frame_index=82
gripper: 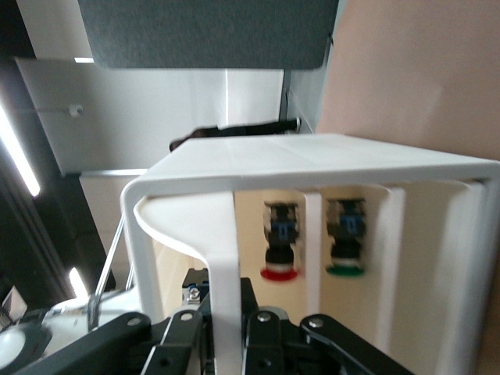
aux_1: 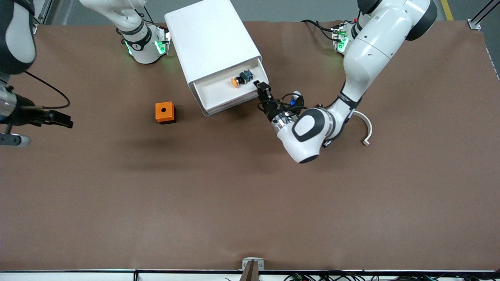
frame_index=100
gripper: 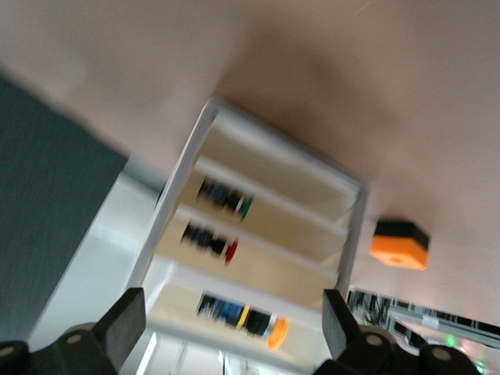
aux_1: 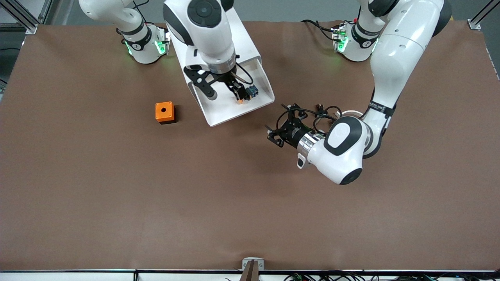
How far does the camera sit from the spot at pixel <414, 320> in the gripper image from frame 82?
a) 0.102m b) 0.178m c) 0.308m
c)

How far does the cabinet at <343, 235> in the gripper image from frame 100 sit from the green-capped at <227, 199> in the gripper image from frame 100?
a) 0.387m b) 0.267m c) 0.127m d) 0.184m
d)

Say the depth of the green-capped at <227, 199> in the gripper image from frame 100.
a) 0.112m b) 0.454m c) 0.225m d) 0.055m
b)

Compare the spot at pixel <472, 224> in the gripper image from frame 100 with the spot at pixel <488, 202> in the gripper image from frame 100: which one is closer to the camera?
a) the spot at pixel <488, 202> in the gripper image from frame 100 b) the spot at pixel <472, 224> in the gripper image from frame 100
a)

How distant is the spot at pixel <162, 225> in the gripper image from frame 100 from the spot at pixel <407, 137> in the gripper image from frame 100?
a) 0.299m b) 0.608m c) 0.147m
a)

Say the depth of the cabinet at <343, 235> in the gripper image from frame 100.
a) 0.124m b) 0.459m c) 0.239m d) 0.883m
b)

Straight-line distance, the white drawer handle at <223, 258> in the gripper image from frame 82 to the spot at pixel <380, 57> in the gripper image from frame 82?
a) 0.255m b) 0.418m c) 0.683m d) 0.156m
b)

